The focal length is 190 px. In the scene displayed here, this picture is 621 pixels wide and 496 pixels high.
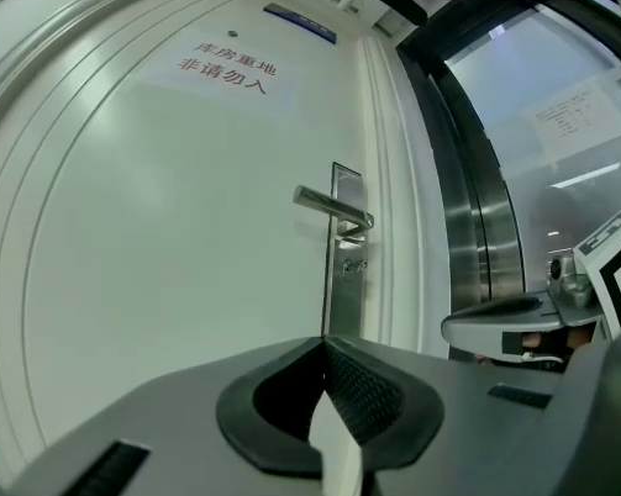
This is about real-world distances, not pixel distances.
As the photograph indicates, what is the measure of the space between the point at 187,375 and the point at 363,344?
0.085 meters

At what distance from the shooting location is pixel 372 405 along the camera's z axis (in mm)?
63

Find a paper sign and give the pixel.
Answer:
(230,67)

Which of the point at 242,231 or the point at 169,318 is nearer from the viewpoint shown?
the point at 169,318

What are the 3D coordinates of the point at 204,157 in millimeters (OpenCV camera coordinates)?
(-152, -128, 231)

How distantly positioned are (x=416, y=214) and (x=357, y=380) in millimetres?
368

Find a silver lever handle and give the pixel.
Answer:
[331,205]

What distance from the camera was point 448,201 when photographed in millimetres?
471

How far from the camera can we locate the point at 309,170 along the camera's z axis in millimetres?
308

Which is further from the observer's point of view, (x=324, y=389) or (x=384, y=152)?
(x=384, y=152)

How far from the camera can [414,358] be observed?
0.072 meters

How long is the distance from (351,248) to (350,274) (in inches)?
1.72

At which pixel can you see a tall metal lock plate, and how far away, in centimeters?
[346,257], 30.0 centimeters

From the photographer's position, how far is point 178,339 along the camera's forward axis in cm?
18.1

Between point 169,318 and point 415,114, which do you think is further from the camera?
point 415,114

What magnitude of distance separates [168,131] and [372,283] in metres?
0.403

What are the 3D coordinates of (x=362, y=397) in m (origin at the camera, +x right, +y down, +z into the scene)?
(0.023, 0.068, 0.069)

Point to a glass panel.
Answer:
(553, 204)

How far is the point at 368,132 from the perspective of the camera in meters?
0.396

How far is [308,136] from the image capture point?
322 mm

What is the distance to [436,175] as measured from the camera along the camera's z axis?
1.635 feet
